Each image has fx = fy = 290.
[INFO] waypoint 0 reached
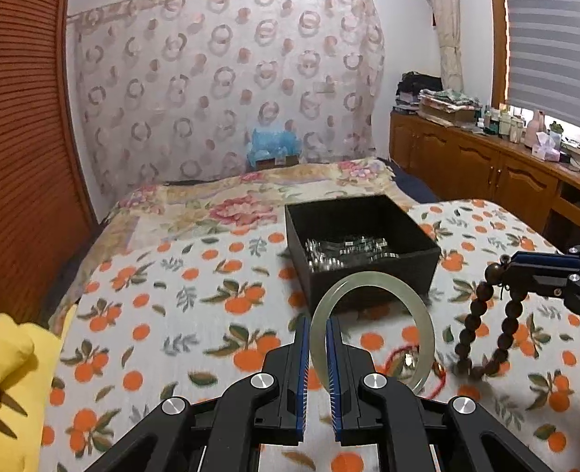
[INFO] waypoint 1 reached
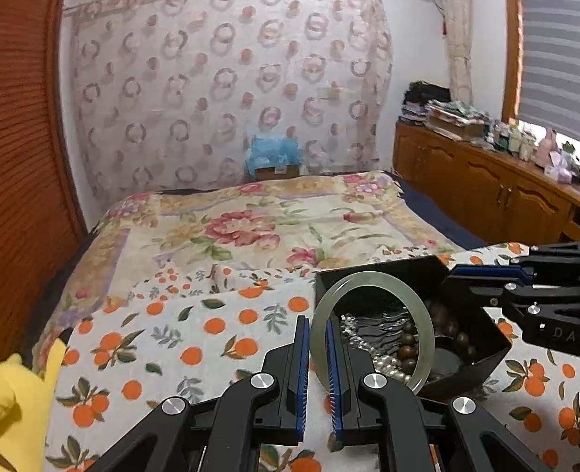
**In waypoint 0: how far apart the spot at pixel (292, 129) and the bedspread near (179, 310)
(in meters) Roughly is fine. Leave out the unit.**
2.0

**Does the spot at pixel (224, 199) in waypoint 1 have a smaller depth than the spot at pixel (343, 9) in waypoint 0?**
yes

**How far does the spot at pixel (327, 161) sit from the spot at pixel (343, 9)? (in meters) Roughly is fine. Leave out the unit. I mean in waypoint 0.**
1.3

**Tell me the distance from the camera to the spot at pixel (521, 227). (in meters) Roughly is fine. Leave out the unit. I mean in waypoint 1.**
1.1

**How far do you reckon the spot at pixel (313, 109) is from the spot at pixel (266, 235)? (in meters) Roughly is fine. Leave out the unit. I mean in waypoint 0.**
1.9

